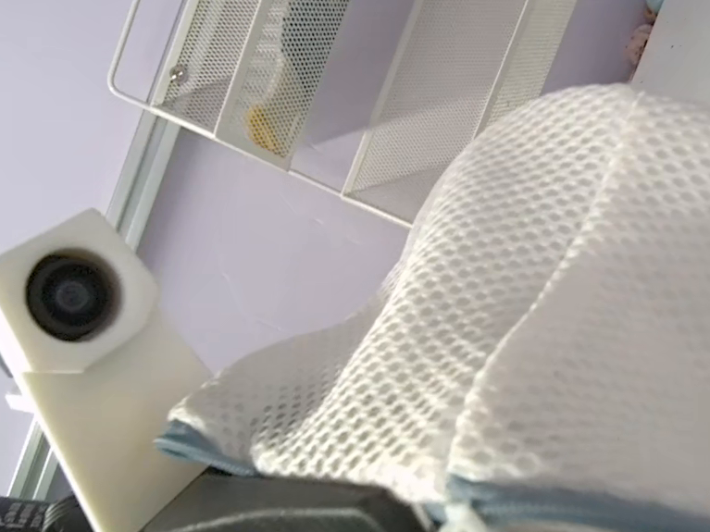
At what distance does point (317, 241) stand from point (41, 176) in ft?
0.749

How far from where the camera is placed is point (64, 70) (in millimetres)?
539

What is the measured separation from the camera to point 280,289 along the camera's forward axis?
616 mm

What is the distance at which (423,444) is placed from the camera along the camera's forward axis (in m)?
0.104

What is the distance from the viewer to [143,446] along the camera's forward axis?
0.591 feet

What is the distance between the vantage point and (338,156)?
0.594 m

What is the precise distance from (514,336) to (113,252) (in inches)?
4.35

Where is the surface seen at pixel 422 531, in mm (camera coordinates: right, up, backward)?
(12, -42, -103)

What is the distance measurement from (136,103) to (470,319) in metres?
0.476

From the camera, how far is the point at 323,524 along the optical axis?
0.370 ft

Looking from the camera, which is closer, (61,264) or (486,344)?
(486,344)

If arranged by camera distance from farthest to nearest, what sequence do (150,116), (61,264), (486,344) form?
(150,116)
(61,264)
(486,344)

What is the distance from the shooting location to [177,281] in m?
0.593

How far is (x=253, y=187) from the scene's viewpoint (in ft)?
1.950

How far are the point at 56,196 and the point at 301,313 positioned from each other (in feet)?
0.729

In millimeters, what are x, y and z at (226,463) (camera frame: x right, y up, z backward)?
(-29, -43, -148)

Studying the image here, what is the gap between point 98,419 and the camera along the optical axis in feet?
0.571

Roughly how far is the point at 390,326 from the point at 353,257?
501 millimetres

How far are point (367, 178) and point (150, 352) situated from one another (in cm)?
42.4

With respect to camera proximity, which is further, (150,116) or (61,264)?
(150,116)

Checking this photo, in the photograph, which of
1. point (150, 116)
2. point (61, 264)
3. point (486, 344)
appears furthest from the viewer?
point (150, 116)

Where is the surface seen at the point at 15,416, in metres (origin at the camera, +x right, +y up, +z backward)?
(-0.283, -0.122, -0.571)
